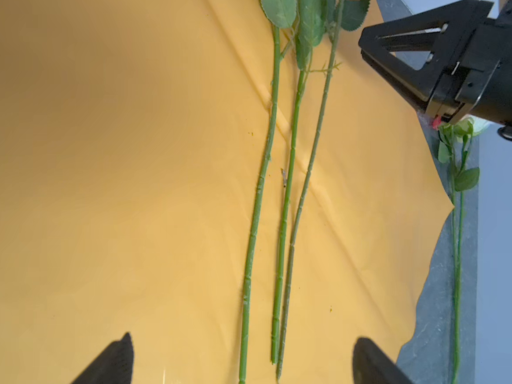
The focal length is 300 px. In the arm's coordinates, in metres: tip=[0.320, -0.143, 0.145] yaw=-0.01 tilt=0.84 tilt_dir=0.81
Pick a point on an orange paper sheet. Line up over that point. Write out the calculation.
Orange paper sheet: pixel (41, 75)
Going straight down, the gripper lands at: (112, 290)
Offset right in the picture ≈ -0.047 m
Offset up in the picture ≈ 0.125 m
Picture right, in the arm's axes = (cos(yaw), sin(yaw)) = (cos(-0.01), sin(-0.01)) = (1.000, -0.010)
Picture up, in the arm's axes = (-sin(yaw), cos(yaw)) = (0.010, 1.000)
Move = offset right × picture right + offset up × picture up = -0.047 × (1.000, -0.010) + 0.125 × (0.010, 1.000) = (-0.046, 0.125) m
Target = tip + move = (0.320, -0.143) + (-0.046, 0.125) = (0.274, -0.018) m
Length of the move = √((-0.046)² + 0.125²) = 0.133 m
Lined up already (within 0.02 m)? 0.133 ≥ 0.02, so no
